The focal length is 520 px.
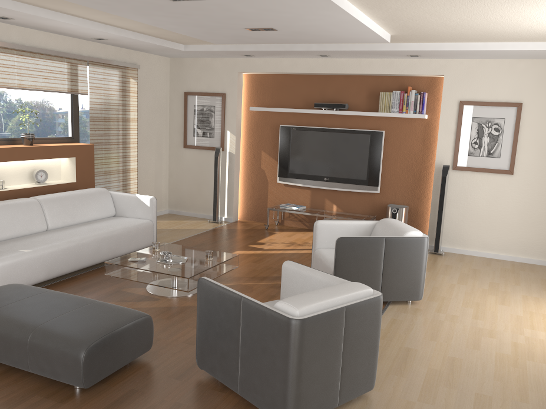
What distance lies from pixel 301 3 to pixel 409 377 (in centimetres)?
279

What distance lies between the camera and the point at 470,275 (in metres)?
5.91

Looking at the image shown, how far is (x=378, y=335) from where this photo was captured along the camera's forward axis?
3.12m

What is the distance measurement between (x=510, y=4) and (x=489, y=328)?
260 cm

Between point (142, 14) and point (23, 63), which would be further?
point (23, 63)

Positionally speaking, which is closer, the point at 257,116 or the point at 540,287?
the point at 540,287

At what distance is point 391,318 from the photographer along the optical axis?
449 centimetres

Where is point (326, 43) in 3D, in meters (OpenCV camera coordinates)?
(0.60, -1.81, 5.87)

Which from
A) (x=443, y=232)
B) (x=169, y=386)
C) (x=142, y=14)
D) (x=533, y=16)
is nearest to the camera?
(x=169, y=386)

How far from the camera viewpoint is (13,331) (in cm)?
321

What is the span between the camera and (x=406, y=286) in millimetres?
4779

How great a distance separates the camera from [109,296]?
4725 mm

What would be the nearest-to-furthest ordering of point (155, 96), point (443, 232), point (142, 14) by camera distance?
point (142, 14) → point (443, 232) → point (155, 96)

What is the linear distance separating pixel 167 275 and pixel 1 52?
3.09 metres

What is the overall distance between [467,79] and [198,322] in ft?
16.3

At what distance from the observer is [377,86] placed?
733 centimetres

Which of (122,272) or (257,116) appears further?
(257,116)

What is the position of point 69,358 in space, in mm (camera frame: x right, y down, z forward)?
(-1175, 887, 3019)

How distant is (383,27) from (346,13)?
45.8 inches

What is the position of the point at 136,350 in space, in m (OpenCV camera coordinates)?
(-0.89, 0.96, 3.43)

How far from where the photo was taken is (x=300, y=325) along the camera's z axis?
2.66 meters

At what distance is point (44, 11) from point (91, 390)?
12.4ft

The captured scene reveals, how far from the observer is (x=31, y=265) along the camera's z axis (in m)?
4.70
